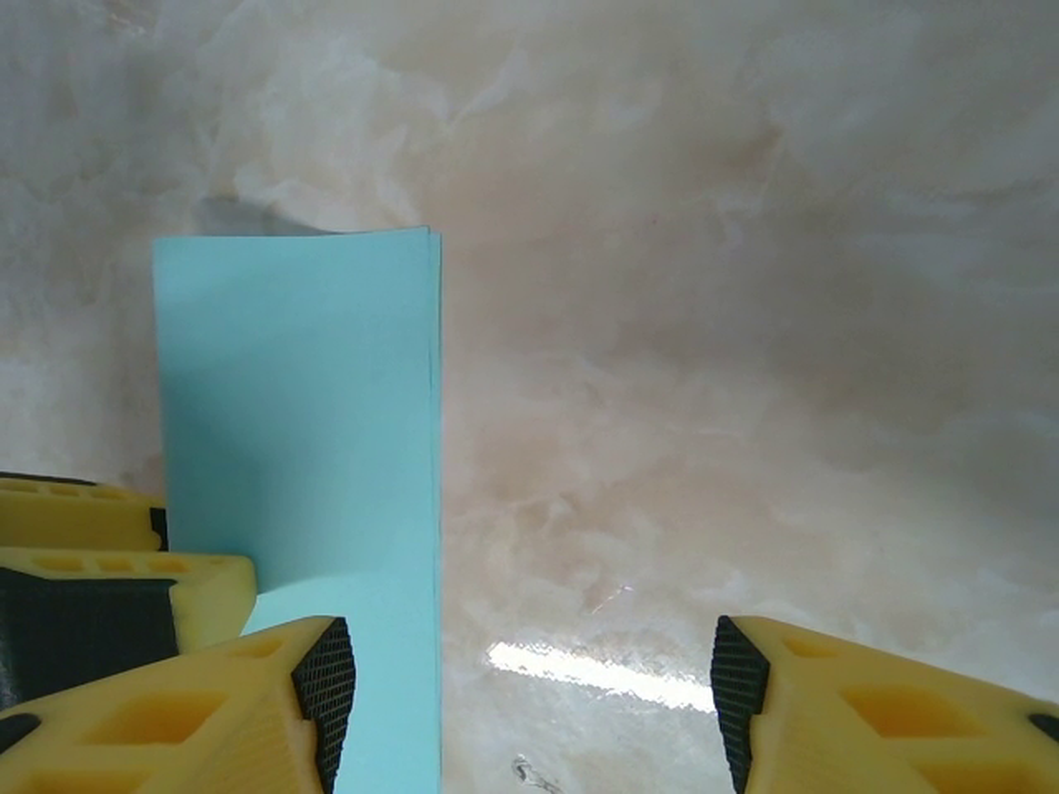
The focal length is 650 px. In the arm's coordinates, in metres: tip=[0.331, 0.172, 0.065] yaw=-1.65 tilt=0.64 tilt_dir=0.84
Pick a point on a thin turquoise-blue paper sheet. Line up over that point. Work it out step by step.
Thin turquoise-blue paper sheet: at (300, 343)
Where the gripper would land: (660, 548)
Error right in the picture ~ -0.102 m
Error up in the picture ~ 0.045 m
Picture right, in the arm's axes = (cos(yaw), sin(yaw)) = (cos(-1.65), sin(-1.65)) = (-0.079, -0.997)
Picture up, in the arm's axes = (-sin(yaw), cos(yaw)) = (0.997, -0.079)
Move = error right * picture right + error up * picture up = -0.102 * (-0.079, -0.997) + 0.045 * (0.997, -0.079) = (0.053, 0.098) m
New position = tip + move = (0.331, 0.172) + (0.053, 0.098) = (0.384, 0.270) m
Distance to move = sqrt(0.053**2 + 0.098**2) = 0.111 m
Lined up already (within 0.02 m)? 0.111 >= 0.02, so no
